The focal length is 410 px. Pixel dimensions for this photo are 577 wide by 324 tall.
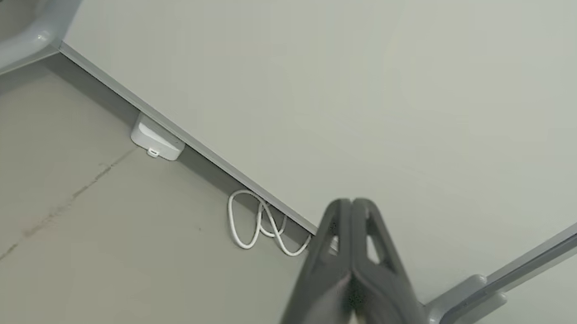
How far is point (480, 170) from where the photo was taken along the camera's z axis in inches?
28.30

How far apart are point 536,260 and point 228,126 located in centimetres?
70.4

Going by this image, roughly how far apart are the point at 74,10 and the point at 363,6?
47.4 cm

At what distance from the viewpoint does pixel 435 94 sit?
0.669m

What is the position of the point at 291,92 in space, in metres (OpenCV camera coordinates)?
(0.009, -0.122, 0.724)

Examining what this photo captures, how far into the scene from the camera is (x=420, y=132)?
27.90 inches

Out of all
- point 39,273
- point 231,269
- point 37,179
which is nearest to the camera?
point 39,273

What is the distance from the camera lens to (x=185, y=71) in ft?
2.456

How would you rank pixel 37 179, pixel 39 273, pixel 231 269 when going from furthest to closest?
pixel 231 269 > pixel 37 179 > pixel 39 273

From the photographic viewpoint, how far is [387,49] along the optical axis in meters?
0.650

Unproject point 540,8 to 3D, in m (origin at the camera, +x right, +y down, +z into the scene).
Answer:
(0.382, -0.237, 0.566)

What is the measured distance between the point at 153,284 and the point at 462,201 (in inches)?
22.42

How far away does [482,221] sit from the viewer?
0.774 metres

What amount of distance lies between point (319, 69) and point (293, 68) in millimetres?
45

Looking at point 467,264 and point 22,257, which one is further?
point 467,264

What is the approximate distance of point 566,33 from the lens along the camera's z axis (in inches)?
22.53

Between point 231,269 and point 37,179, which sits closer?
point 37,179

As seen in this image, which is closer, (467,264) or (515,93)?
(515,93)

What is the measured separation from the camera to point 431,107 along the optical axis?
2.233 ft

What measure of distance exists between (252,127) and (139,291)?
33.1cm

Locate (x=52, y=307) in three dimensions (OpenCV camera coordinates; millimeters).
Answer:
(-293, 184, 551)

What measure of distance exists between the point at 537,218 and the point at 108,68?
33.77 inches

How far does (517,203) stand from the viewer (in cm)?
73.6
